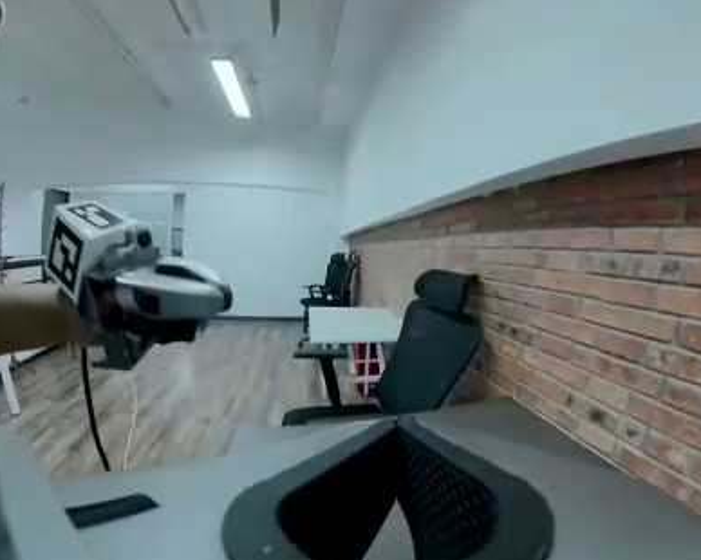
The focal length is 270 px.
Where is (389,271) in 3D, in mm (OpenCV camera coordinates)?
(294, -62, 2056)

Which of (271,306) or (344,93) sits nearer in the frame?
(344,93)

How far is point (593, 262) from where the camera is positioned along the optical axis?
47.4cm

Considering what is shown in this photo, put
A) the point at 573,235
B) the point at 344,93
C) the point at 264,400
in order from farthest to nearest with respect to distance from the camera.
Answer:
the point at 344,93 > the point at 264,400 > the point at 573,235

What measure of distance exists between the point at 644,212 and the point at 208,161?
4554mm

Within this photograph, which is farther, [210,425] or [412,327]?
[210,425]

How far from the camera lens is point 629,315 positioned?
379 mm

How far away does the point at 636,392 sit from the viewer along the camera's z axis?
33.9cm

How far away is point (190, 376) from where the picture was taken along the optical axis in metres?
2.231

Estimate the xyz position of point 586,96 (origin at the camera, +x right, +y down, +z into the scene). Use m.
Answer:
(0.446, -0.372, 0.353)

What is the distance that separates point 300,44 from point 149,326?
9.654 ft

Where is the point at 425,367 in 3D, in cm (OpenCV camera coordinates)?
(27.2, 32.8, 95.2)

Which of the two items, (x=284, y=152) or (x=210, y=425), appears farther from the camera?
(x=284, y=152)

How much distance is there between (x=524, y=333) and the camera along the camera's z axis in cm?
69.0

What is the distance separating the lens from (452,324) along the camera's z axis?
92.0cm

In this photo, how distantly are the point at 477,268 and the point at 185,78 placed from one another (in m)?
4.126

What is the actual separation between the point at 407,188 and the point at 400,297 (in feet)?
2.444

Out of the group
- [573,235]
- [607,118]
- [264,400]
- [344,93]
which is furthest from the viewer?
[344,93]

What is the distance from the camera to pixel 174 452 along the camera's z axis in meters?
1.319

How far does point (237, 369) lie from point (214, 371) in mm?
215

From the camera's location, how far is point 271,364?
103.66 inches

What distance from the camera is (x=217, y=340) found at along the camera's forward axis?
315.1 cm

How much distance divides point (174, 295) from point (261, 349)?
2.982 meters
